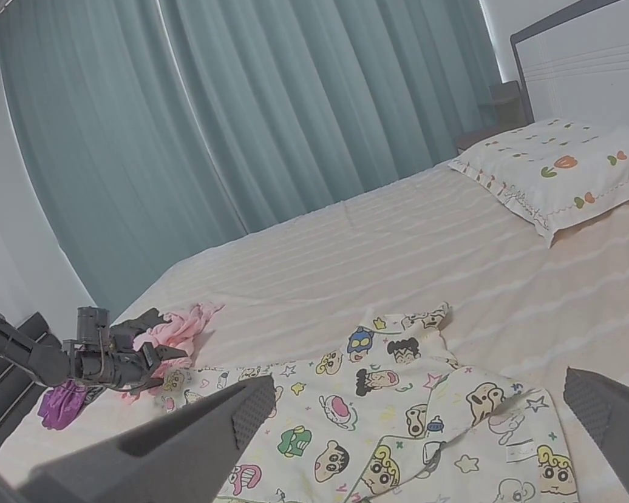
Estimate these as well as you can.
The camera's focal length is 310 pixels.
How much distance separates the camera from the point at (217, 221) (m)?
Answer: 1.95m
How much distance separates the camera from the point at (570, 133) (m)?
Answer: 0.63m
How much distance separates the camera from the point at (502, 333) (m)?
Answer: 0.35m
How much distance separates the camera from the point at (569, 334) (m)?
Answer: 0.29m
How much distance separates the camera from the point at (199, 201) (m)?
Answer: 1.92m
